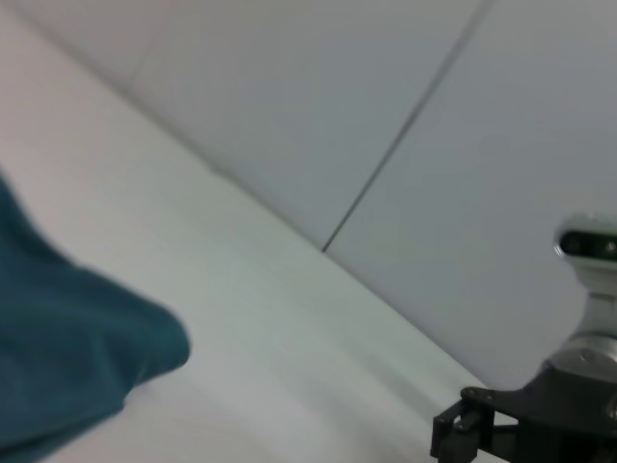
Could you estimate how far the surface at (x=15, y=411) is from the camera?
0.300 meters.

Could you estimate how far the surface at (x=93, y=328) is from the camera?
0.391 meters.

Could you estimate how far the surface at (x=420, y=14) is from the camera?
0.896 meters.

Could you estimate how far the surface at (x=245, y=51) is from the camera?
0.979 meters.

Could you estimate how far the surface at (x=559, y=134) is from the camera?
0.824 meters.

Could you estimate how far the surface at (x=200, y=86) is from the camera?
1.002 meters.

